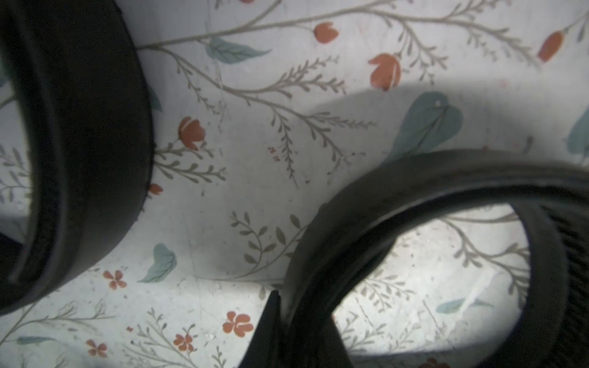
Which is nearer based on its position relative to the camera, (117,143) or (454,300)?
(117,143)

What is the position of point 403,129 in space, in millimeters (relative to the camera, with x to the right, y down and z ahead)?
(41, -19, 77)

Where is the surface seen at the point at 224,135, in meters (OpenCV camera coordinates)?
(-0.028, -0.018, 0.083)

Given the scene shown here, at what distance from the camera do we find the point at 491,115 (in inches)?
2.90

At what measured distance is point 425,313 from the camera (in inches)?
3.88

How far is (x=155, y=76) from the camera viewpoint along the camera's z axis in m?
0.08

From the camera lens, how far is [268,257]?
0.10 meters

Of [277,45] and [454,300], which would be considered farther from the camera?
[454,300]

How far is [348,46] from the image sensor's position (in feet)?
0.23

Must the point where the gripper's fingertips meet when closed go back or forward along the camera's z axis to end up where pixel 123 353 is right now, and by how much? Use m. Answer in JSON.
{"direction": "forward", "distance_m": 0.028}

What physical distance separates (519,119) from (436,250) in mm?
54

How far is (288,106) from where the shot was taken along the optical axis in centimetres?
7.8

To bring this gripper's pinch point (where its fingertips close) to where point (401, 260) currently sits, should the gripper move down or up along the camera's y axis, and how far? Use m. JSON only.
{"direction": "up", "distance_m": 0.018}

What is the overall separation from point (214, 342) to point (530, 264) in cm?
15.6

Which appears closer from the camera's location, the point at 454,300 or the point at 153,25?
the point at 153,25

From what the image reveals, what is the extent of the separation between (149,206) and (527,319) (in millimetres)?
179

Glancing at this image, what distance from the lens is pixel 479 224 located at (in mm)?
85

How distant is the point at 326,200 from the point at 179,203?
0.07 metres

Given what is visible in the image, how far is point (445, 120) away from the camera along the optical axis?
7.5cm

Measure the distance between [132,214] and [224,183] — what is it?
0.04 m

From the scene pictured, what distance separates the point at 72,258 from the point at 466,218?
5.78 inches

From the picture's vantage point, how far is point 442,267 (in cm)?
9.1

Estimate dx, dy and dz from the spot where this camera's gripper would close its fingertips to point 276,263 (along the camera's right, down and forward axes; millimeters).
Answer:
(-8, -15, 2)

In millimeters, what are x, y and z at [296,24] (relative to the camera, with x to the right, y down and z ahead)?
(1, -51, 71)

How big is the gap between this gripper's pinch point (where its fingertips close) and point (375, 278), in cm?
3.9
